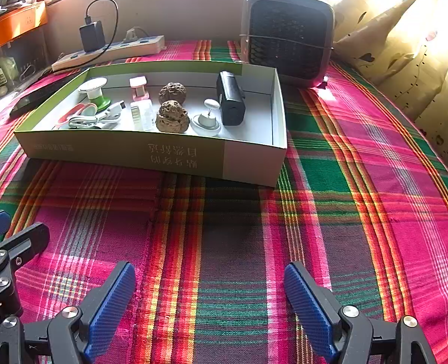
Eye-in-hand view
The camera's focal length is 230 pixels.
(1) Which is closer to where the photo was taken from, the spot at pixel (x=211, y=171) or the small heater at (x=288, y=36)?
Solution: spot at pixel (x=211, y=171)
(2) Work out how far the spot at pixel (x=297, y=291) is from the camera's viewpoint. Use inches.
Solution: 3.7
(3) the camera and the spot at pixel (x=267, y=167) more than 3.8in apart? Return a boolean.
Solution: True
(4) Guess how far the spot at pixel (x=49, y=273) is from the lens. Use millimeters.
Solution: 105
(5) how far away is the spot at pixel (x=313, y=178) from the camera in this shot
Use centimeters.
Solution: 16.9
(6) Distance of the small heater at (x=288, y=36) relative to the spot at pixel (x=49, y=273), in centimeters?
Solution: 32.9
